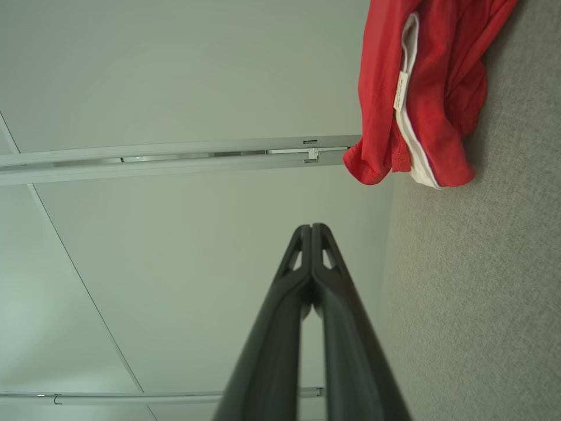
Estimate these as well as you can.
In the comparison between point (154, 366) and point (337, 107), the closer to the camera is point (337, 107).
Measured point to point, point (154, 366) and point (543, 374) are 1035 millimetres apart.
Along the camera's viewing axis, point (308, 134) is 590 millimetres out.
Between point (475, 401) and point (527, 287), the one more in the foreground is point (527, 287).
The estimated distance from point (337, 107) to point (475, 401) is 509 millimetres.
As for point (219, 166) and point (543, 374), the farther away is point (219, 166).
